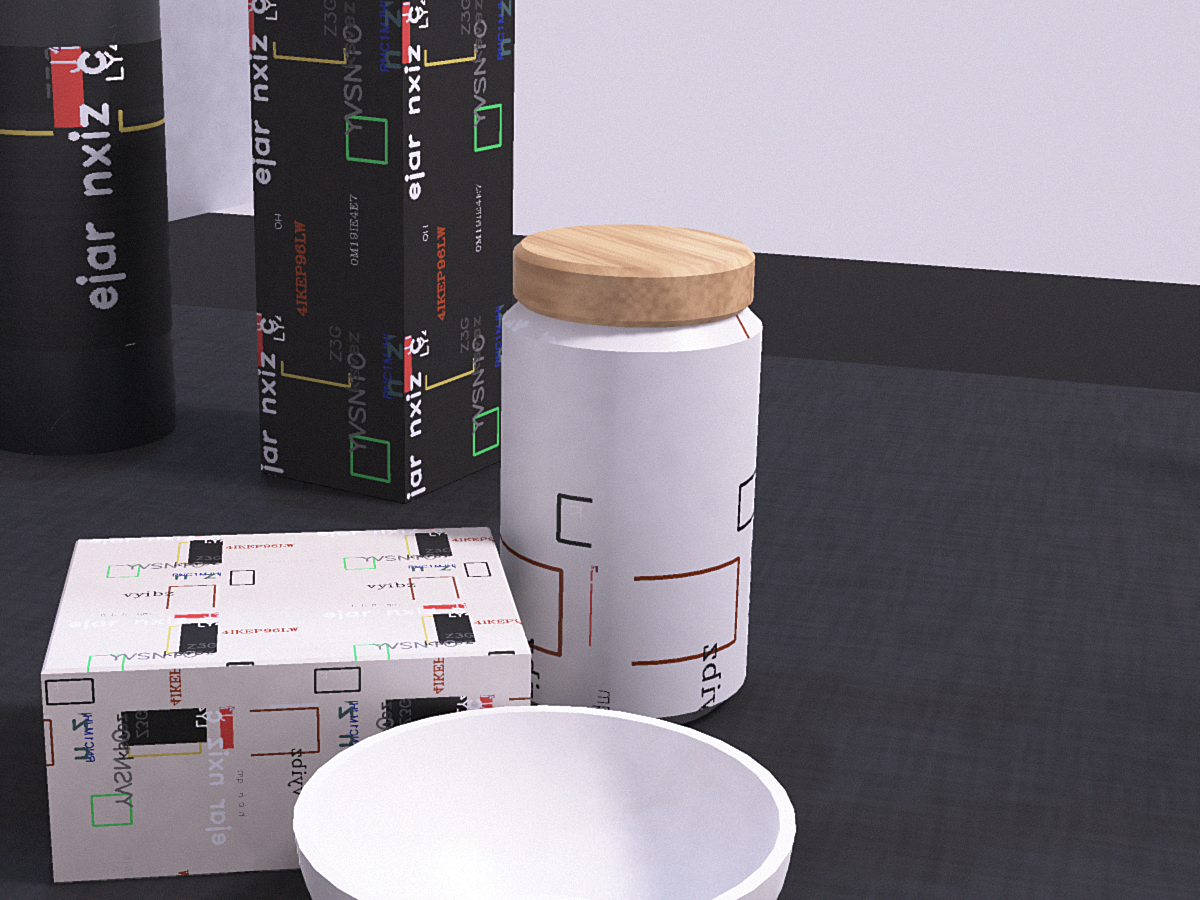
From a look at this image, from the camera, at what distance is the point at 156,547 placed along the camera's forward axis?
1.628ft

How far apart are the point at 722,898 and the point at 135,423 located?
445 millimetres

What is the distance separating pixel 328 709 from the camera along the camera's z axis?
43.4cm

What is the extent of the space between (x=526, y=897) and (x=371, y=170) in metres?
0.311

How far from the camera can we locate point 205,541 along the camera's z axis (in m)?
0.501

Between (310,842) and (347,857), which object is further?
(347,857)

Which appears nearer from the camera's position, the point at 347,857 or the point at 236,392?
the point at 347,857

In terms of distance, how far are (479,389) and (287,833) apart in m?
0.302

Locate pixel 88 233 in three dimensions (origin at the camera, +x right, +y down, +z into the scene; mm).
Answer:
(-185, -78, 719)

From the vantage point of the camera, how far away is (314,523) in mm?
673

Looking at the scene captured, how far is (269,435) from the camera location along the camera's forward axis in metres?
0.717

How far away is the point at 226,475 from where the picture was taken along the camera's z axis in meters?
0.721

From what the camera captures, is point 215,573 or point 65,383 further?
point 65,383

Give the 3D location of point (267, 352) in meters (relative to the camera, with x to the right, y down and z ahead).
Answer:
(-0.119, -0.035, 0.708)

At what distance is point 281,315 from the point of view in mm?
701

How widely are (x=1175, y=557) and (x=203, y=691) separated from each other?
1.184 feet

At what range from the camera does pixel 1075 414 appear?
2.714ft
